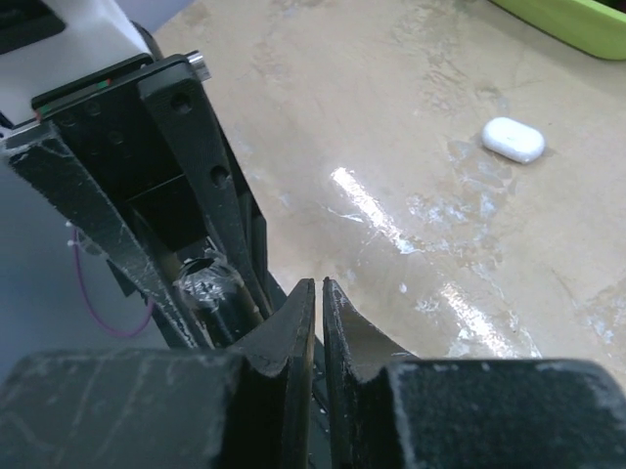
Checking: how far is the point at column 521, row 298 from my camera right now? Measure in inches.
It's roughly 15.4 in from the lens.
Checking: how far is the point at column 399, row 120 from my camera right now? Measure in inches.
It's roughly 19.0 in from the lens.
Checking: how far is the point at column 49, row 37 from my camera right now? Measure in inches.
It's roughly 5.2 in from the lens.
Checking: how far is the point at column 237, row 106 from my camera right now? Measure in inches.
It's roughly 21.6 in from the lens.
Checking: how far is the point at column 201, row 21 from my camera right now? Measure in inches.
It's roughly 24.3 in from the lens.
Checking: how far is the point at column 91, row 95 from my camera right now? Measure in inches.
It's roughly 5.5 in from the lens.
